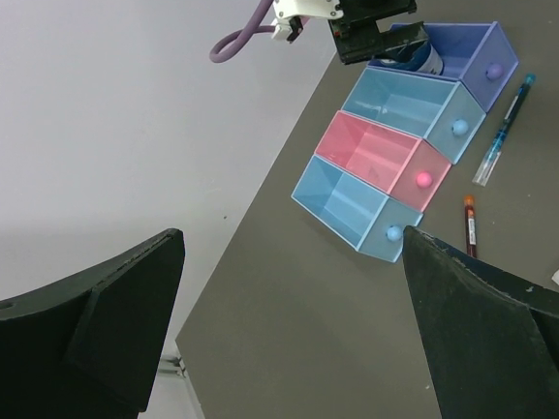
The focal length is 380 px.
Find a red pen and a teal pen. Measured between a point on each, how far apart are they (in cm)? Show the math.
Red pen: at (470, 213), depth ≈ 42.4 cm
Teal pen: at (484, 169), depth ≈ 43.0 cm
Offset across the image ≈ 5.3 cm
Depth offset = 43.0 − 42.4 = 0.6 cm
Straight-line distance = √(offset across the image² + depth offset²) = √(5.3² + 0.6²) = 5.3 cm
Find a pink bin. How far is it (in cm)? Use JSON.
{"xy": [392, 160], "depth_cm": 53.2}
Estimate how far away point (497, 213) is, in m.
0.41
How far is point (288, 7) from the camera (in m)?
0.41
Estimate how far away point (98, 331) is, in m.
0.09
